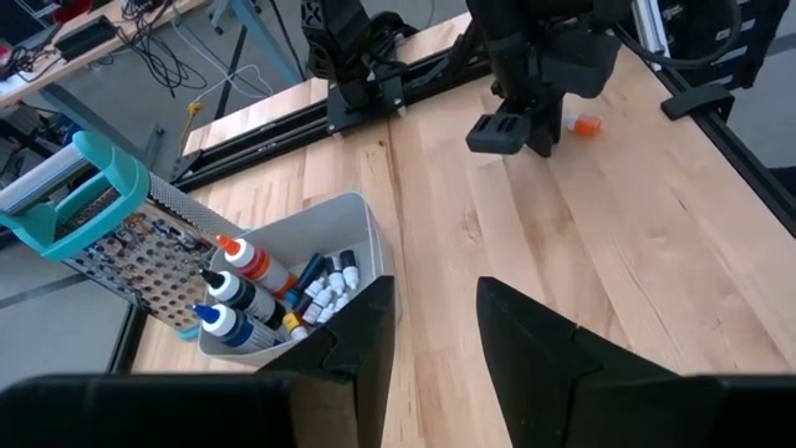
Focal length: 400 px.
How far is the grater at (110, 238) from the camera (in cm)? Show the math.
Physical size ≈ 12.4 cm
Endpoints: (89, 276), (149, 173)
Size in the image = √((149 - 89)² + (276 - 173)²) = 119 px
Depth = focal length × physical size / size in the image = 400 × 12.4 / 119 = 41.7 cm
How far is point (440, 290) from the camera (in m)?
0.419
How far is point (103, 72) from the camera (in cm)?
403.5
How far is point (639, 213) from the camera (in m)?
0.386
